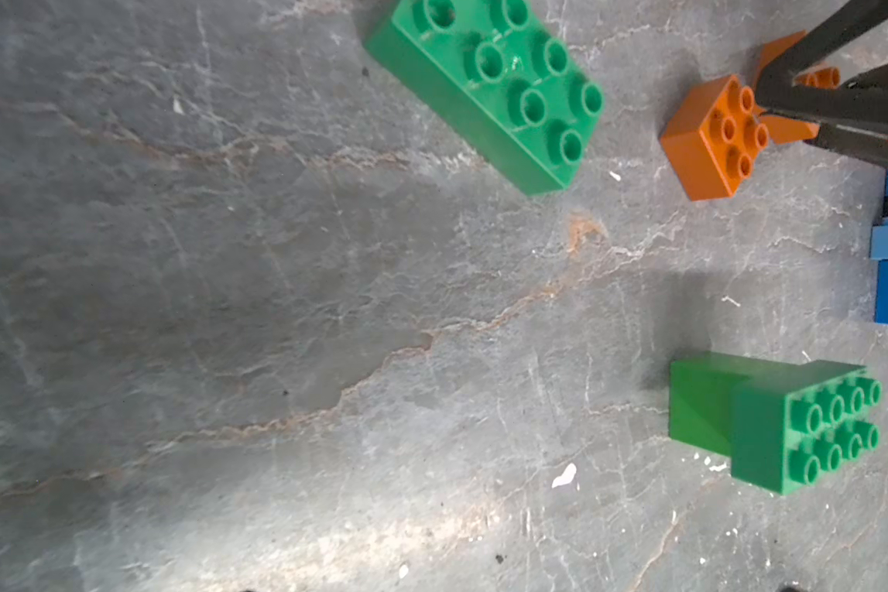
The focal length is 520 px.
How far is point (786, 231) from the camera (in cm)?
26.7
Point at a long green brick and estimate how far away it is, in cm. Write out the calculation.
Pixel: (459, 40)
Endpoints: (445, 121), (537, 19)
Span in pixels = √((537 - 445)² + (121 - 19)²) = 137 px
Actual span ≈ 3.6 cm
Depth = focal length × actual span / span in pixels = 520 × 3.6 / 137 = 13.7 cm
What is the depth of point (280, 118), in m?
0.12
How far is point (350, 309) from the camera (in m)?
0.14
